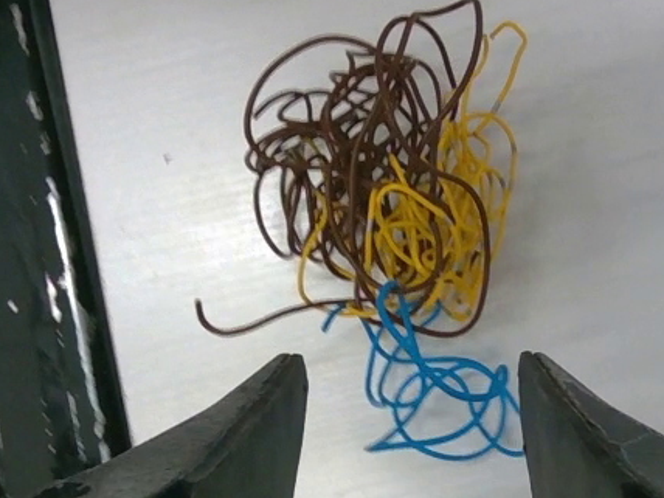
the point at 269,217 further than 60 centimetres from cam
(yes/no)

No

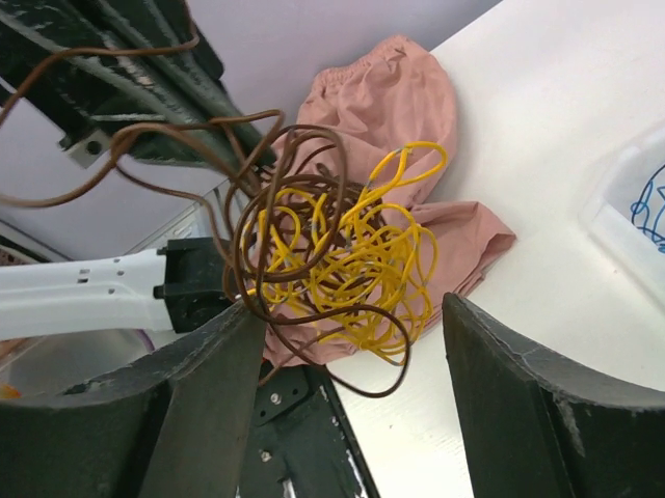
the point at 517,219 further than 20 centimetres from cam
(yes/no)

Yes

